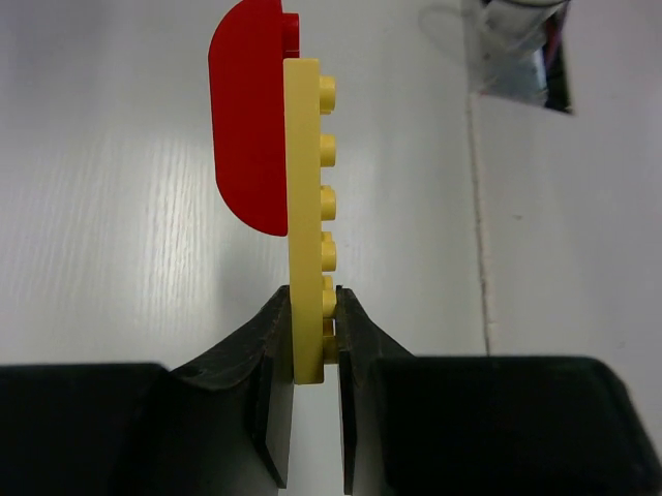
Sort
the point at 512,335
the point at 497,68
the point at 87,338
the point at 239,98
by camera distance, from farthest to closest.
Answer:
the point at 497,68 > the point at 512,335 > the point at 87,338 > the point at 239,98

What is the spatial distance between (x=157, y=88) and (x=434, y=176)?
0.231 m

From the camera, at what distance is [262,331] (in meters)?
0.100

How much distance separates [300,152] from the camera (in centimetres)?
11.2

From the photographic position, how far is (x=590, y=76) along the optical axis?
445mm

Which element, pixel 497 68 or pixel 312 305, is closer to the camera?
pixel 312 305

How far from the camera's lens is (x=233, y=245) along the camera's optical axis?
0.938ft

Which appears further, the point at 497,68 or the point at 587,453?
the point at 497,68

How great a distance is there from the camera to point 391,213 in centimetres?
33.2

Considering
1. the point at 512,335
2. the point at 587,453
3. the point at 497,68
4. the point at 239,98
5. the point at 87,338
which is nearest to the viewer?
the point at 587,453

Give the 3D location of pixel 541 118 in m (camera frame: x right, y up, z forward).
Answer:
(0.209, 0.132, 0.407)

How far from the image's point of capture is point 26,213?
0.818ft

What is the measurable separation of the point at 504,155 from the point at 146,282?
32.6 centimetres

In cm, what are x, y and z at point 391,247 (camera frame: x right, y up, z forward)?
(4.5, 0.1, 32.5)

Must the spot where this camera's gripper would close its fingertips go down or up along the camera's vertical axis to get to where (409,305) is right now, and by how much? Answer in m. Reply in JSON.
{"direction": "down", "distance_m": 0.026}

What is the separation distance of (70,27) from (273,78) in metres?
0.265

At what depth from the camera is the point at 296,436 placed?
272 mm

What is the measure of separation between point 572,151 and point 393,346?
0.414 metres

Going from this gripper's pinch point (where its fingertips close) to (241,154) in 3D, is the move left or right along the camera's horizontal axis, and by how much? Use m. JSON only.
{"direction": "left", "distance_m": 0.019}

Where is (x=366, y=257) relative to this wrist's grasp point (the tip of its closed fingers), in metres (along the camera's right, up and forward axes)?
(0.031, 0.011, 0.168)

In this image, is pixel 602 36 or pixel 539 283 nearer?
pixel 539 283

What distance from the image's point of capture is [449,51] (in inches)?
15.39

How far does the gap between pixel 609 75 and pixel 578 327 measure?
0.298 m

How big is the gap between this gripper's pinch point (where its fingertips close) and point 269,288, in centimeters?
14.4

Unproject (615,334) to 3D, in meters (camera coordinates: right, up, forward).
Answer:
(0.264, -0.081, 0.378)

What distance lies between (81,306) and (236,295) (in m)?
0.094

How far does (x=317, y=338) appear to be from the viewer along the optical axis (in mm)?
125
